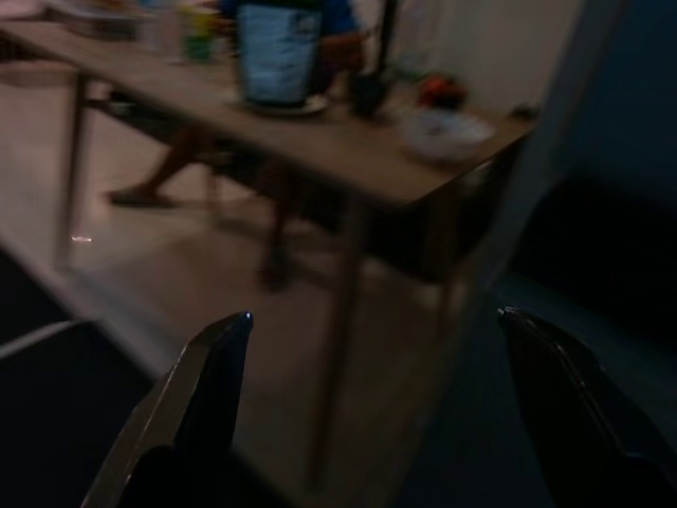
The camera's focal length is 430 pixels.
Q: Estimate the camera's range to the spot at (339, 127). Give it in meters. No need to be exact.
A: About 0.86 m.
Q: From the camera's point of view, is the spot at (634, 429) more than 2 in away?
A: Yes.
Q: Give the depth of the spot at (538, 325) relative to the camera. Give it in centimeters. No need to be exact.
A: About 10 cm.
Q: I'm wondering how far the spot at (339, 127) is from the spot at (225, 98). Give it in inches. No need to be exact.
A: About 10 in.
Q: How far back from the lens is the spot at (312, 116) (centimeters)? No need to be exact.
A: About 88 cm.
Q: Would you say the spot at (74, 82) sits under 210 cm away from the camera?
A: Yes.
